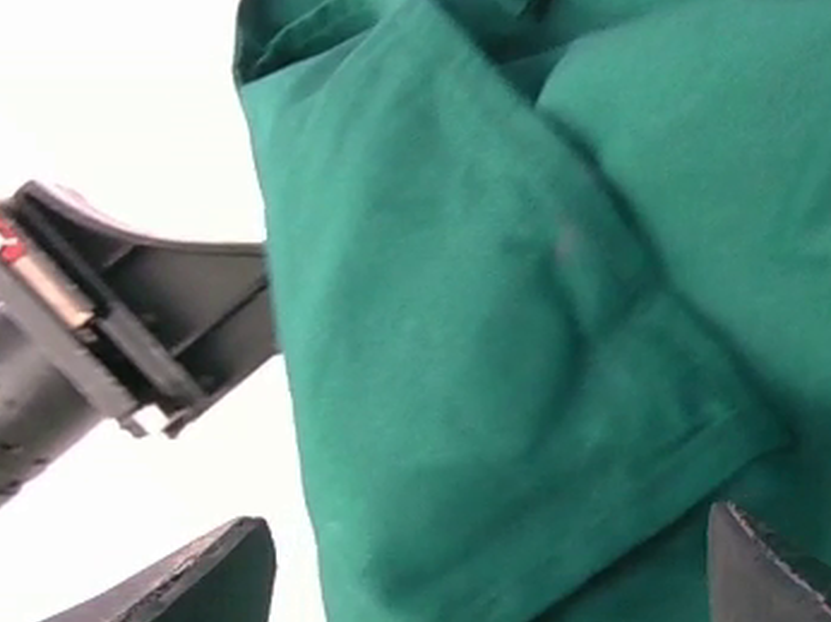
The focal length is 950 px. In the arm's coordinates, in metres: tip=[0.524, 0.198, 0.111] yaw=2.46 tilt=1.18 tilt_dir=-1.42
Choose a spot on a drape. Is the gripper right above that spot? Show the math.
Drape: at (541, 426)
Spot straight below the gripper: (568, 516)
Gap right in the picture ≈ -0.011 m
Gap up in the picture ≈ 0.013 m
Picture right, in the arm's axes = (cos(yaw), sin(yaw)) = (cos(2.46), sin(2.46)) = (-0.777, 0.630)
Picture up, in the arm's axes = (-sin(yaw), cos(yaw)) = (-0.630, -0.777)
Move = gap right × picture right + gap up × picture up = -0.011 × (-0.777, 0.630) + 0.013 × (-0.630, -0.777) = (0.000, -0.017) m
Goal = tip + move = (0.524, 0.198) + (0.000, -0.017) = (0.524, 0.181) m
Distance to move = √(0.000² + (-0.017)²) = 0.017 m
Lined up (within 0.02 m)? 0.017 < 0.02, so yes
